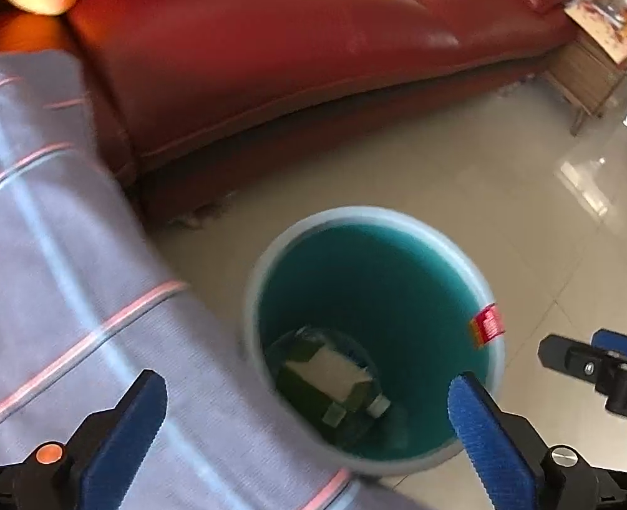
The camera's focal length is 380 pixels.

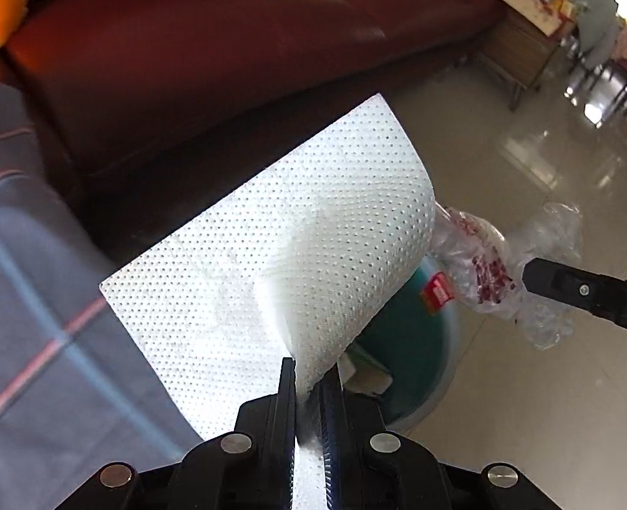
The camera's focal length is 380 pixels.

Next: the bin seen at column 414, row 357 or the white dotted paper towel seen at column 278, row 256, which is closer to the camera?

the white dotted paper towel

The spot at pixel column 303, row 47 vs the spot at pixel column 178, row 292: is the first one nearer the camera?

nope

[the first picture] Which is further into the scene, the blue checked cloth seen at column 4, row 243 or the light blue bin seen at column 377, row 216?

the light blue bin

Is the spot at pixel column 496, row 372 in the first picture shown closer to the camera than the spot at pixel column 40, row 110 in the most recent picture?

yep

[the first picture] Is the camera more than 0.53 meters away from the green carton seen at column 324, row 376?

nope

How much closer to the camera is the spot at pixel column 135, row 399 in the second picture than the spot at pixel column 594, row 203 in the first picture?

1.028 meters

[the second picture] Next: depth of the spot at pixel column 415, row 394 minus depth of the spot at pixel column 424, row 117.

around -0.975 meters

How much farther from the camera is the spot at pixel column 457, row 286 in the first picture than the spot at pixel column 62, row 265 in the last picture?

0.145 meters

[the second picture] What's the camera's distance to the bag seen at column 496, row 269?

around 0.185 meters

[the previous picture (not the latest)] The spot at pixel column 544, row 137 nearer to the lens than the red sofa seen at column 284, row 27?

nope

